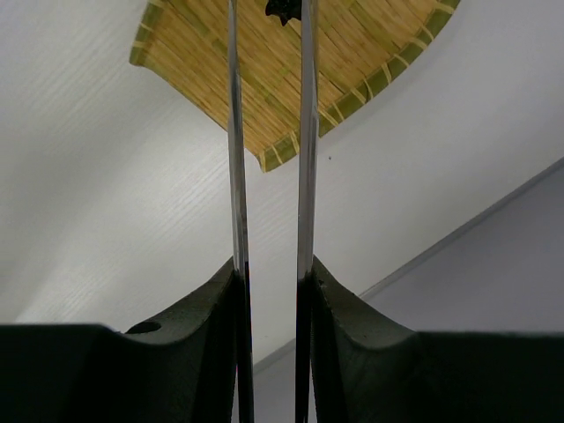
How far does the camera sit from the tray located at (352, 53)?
25.6 cm

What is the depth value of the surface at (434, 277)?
37.9 cm

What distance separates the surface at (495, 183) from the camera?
34.1 cm

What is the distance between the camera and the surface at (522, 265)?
32.6 cm

